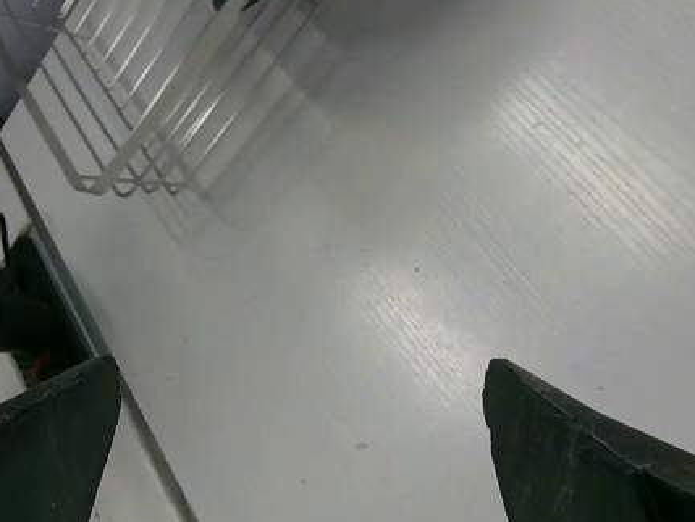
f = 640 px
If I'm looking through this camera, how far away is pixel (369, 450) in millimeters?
440 mm

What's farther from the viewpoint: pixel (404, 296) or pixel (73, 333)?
Pixel (73, 333)

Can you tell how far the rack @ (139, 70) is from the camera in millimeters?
612 mm

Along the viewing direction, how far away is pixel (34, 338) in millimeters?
604 mm

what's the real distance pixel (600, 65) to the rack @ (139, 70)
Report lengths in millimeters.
420 mm

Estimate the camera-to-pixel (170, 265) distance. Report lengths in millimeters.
564 mm

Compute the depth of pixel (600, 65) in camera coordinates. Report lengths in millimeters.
393 mm

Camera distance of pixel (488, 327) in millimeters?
407 mm

